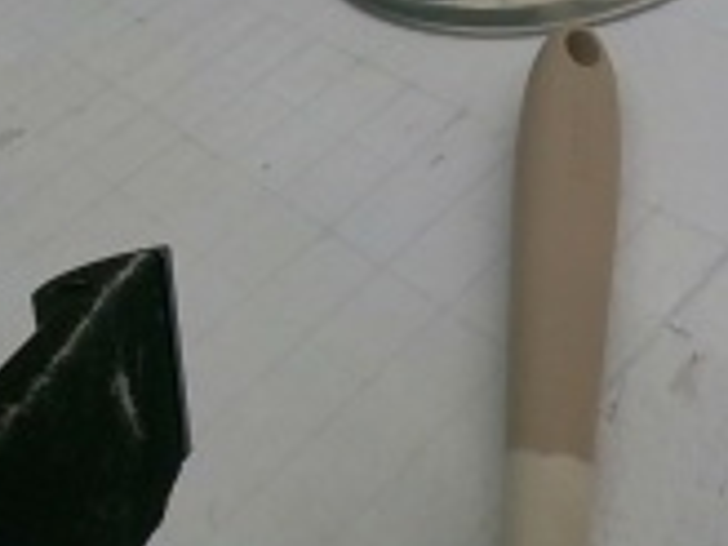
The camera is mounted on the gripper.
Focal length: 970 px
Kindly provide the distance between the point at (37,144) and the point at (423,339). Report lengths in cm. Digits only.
13.6
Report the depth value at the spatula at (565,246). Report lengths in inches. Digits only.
7.5
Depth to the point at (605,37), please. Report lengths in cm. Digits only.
24.8
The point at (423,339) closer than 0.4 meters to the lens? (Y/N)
Y
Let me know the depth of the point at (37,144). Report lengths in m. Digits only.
0.275
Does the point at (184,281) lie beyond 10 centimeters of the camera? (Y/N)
Y
